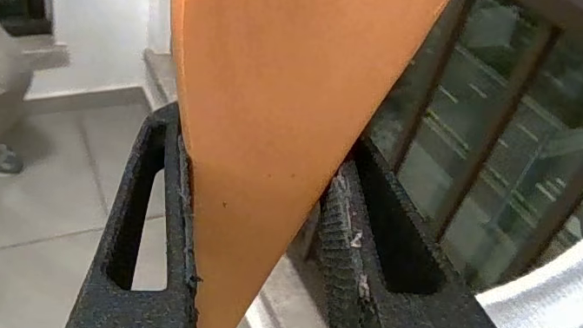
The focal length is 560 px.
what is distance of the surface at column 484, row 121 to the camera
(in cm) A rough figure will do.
77 cm

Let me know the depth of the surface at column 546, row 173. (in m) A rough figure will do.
0.71 m

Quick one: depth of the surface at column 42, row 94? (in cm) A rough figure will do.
193 cm

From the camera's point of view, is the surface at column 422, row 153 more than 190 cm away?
no

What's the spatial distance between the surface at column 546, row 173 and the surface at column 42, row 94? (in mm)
1718 mm

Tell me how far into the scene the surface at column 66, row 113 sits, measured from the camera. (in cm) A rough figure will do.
192 cm

